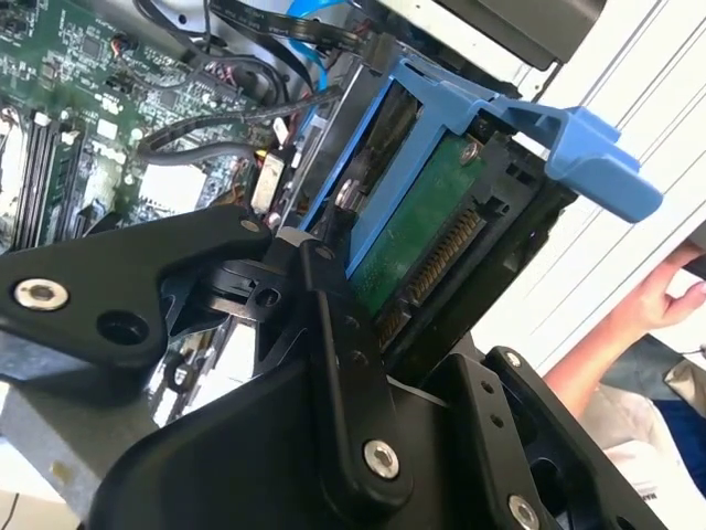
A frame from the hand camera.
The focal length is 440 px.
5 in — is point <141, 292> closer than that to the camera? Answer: Yes
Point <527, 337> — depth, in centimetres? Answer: 46.7
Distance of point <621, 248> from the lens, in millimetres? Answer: 410
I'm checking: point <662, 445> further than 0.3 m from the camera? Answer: Yes
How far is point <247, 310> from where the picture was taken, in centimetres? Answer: 10.8
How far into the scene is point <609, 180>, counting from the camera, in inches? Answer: 3.1
